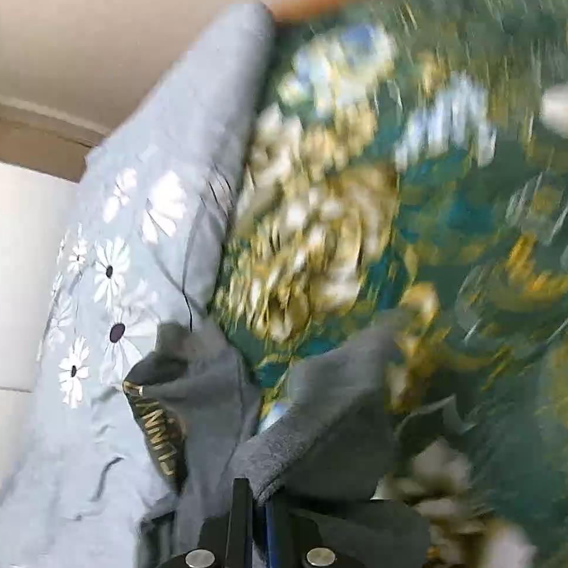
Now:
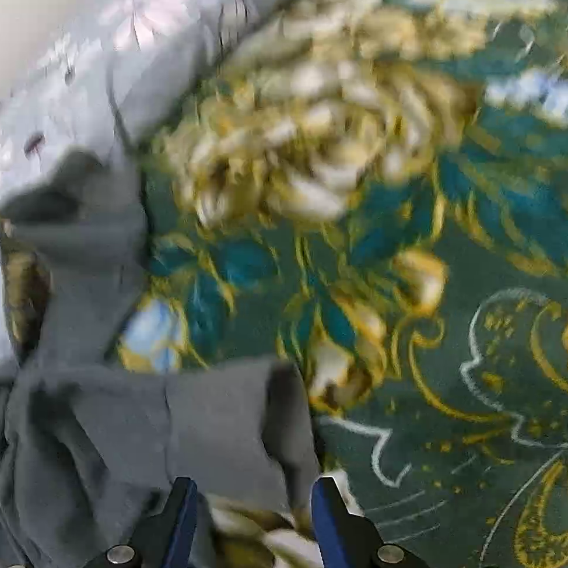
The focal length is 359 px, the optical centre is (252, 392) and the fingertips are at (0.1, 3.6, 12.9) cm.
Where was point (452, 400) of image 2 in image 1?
[476, 353]
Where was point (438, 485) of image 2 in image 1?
[494, 411]
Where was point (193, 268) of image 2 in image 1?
[288, 371]
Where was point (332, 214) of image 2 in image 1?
[354, 296]
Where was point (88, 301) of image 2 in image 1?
[221, 425]
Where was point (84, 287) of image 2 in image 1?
[214, 417]
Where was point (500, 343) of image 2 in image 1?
[484, 304]
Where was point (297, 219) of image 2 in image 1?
[336, 310]
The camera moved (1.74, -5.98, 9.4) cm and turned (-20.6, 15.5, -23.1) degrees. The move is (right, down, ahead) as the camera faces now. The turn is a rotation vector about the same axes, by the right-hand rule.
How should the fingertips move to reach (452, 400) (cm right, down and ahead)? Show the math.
Same point in image 1: (476, 353)
Lens distortion: too large to triangulate
Estimated depth ≈ 15.2 cm
Right of the camera ≈ 9.5 cm
Down from the camera ≈ 0.4 cm
From the fingertips = (right, down, depth) − fingertips = (9.5, 0.4, 15.2) − (0.1, 3.6, 12.9) = (9.4, -3.2, 2.3) cm
Between the fingers? no
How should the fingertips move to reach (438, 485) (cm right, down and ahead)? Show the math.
Same point in image 1: (494, 411)
Lens distortion: too large to triangulate
Estimated depth ≈ 15.5 cm
Right of the camera ≈ 9.1 cm
Down from the camera ≈ 4.6 cm
From the fingertips = (right, down, depth) − fingertips = (9.1, 4.6, 15.5) − (0.1, 3.6, 12.9) = (9.0, 1.0, 2.6) cm
Between the fingers? no
